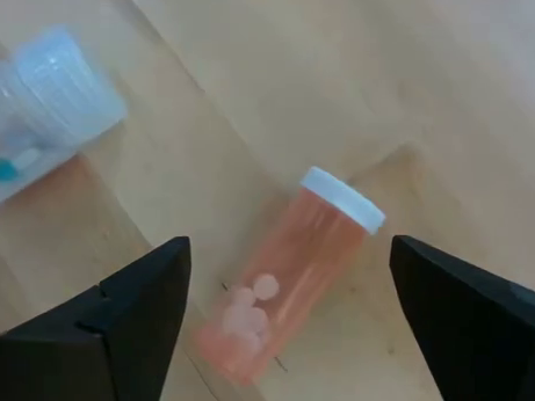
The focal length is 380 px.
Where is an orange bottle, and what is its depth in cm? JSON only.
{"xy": [284, 279], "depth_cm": 11.2}
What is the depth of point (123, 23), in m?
0.130
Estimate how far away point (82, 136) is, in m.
0.117
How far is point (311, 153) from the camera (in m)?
0.124
